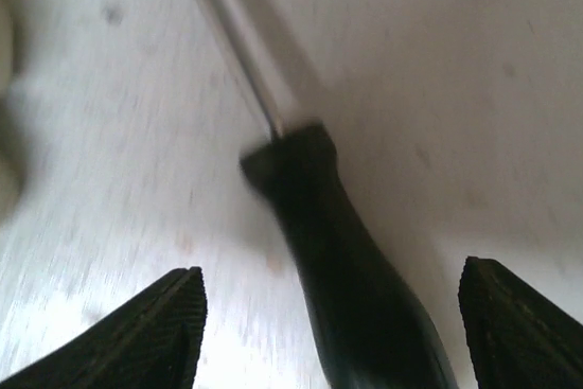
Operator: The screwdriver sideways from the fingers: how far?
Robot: 12 millimeters right
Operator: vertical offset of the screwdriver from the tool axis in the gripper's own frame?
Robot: 7 millimeters down
